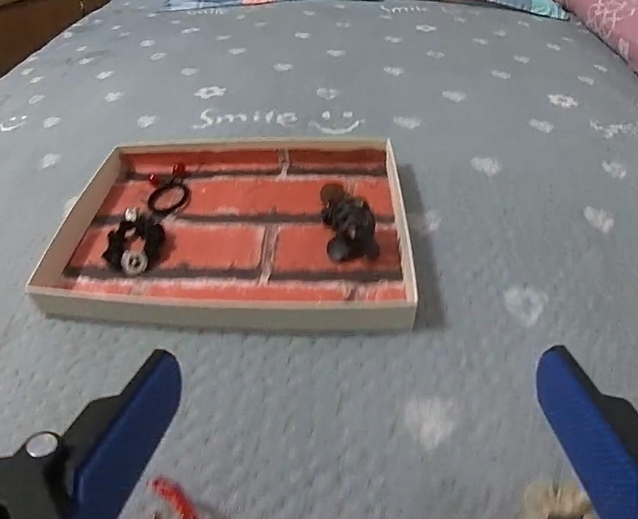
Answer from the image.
> Looking at this photo, is the point at (468, 51) farther from the camera than the point at (39, 180)?
[1] No [2] Yes
[2] Yes
> How far does the point at (619, 55) lie from the point of view of this shot?
[1] 41.9 centimeters [2] 87.6 centimeters
[2] 87.6 centimeters
> Depth reading at the point at (132, 256)?
[1] 39.2 centimeters [2] 65.5 centimeters [3] 23.4 centimeters [4] 14.0 centimeters
[1] 39.2 centimeters
> Depth difference? the point at (418, 38) vs. the point at (485, 387).
[1] 130.7 centimeters [2] 61.8 centimeters [3] 190.0 centimeters [4] 89.8 centimeters
[2] 61.8 centimeters
> I need the actual distance from the point at (485, 387) to the point at (198, 517), not the on-screen one.
[1] 21.5 centimeters [2] 36.3 centimeters [3] 61.4 centimeters
[1] 21.5 centimeters
> How far into the scene is the point at (198, 517), counting from the camera?
[1] 12.2 centimeters [2] 24.5 centimeters
[2] 24.5 centimeters
> Distance between the point at (418, 38) and the point at (619, 55) please
[1] 36.9 centimeters [2] 25.4 centimeters [3] 77.7 centimeters [4] 53.6 centimeters
[4] 53.6 centimeters
